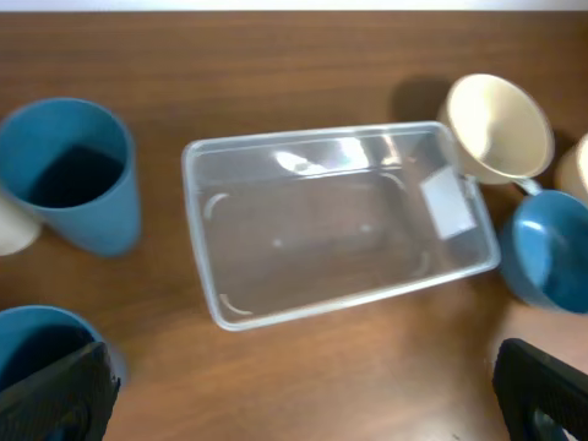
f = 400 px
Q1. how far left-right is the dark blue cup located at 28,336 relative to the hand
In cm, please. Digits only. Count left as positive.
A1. +19.6

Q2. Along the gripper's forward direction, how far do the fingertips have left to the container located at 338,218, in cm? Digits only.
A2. 39.2

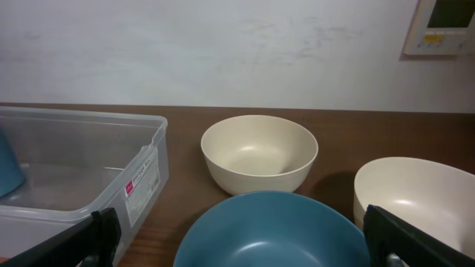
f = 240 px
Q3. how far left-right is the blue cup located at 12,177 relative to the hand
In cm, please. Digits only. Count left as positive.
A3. +33.8

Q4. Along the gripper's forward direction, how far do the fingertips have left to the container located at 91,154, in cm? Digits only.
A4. 26.5

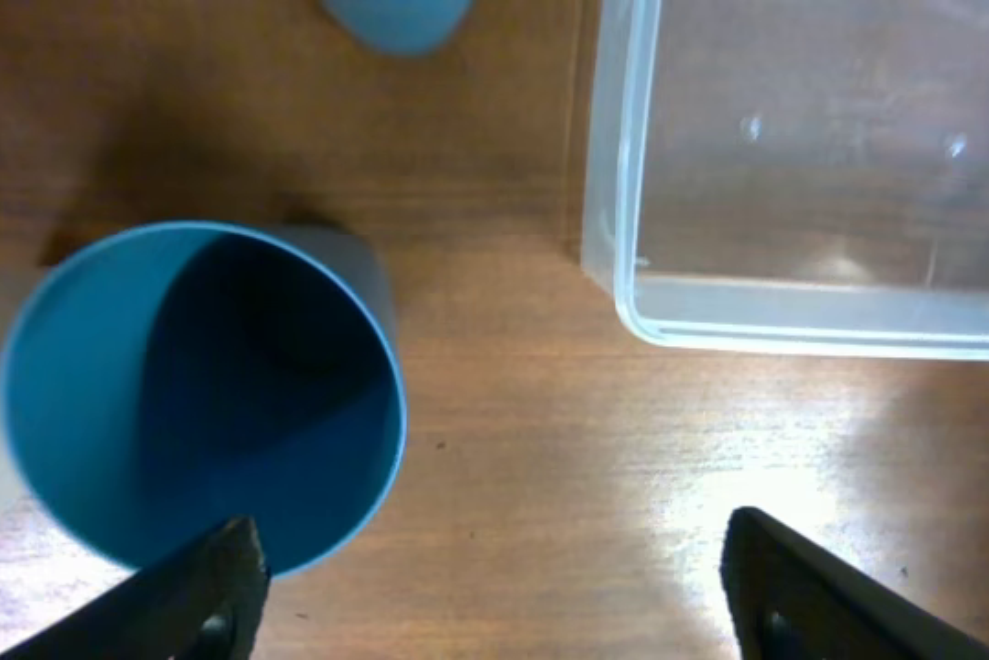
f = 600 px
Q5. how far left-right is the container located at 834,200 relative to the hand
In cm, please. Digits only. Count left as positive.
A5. -18.2

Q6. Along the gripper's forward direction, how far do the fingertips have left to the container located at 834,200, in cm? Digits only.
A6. 25.0

